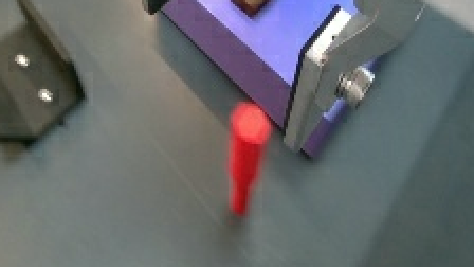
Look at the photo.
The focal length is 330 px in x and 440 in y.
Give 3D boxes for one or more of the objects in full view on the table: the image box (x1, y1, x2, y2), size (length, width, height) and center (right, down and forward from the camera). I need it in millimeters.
- red peg: [229, 102, 271, 216]; [24, 19, 101]; [5, 20, 254] mm

